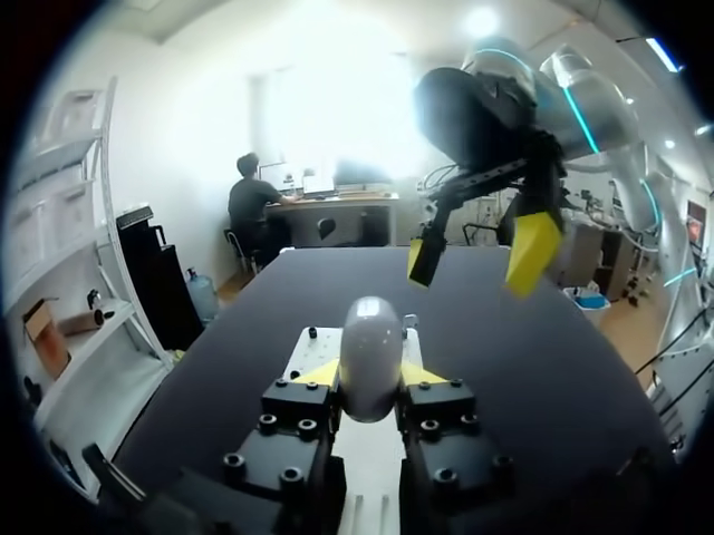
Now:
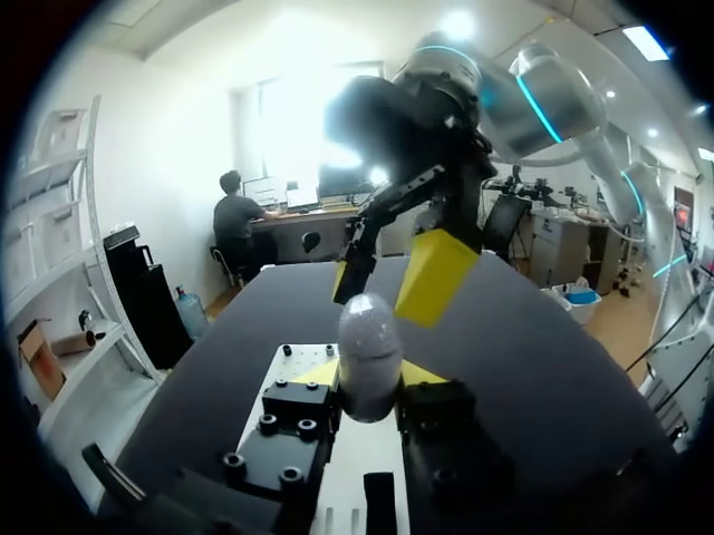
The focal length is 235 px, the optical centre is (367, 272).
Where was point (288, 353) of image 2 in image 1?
[313, 336]
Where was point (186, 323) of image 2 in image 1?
[197, 305]
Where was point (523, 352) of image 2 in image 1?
[543, 346]
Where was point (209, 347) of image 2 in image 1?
[227, 327]
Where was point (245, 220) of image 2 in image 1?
[262, 203]
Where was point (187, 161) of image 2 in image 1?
[204, 143]
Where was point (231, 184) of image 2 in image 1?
[248, 167]
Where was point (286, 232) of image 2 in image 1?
[300, 217]
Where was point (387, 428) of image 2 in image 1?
hidden
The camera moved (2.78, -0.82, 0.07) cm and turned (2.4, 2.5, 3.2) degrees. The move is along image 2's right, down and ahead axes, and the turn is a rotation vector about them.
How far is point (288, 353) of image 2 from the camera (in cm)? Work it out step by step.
In image 1: (313, 336)
Lens distortion: too large to triangulate
Depth by eye ≈ 29.2 cm
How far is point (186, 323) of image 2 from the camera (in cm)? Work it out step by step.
In image 1: (197, 305)
Lens distortion: too large to triangulate
Depth by eye ≈ 127.0 cm
